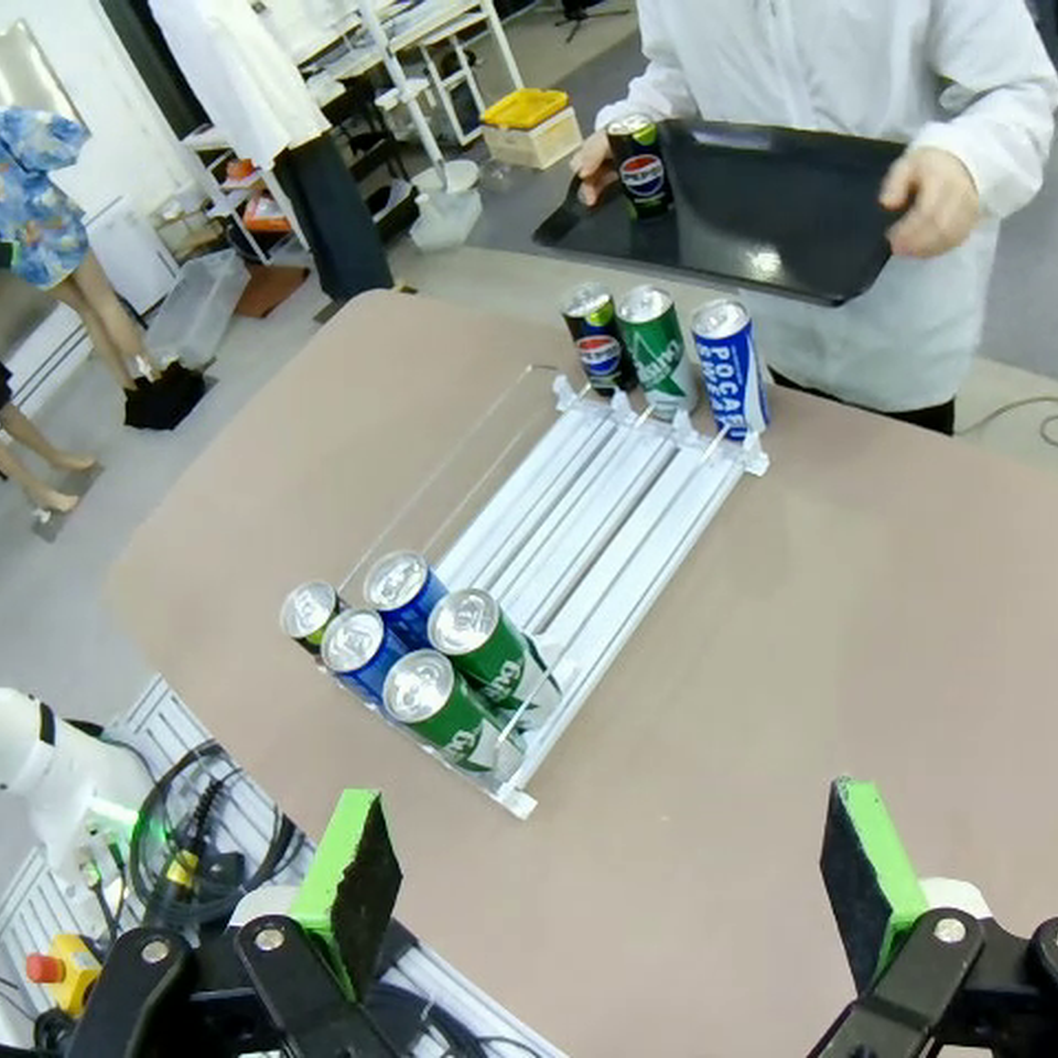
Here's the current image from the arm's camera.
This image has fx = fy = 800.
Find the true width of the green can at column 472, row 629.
Around 4.6 cm.
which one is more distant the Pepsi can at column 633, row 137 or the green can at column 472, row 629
The Pepsi can.
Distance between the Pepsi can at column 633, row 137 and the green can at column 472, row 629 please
Around 49.9 cm.
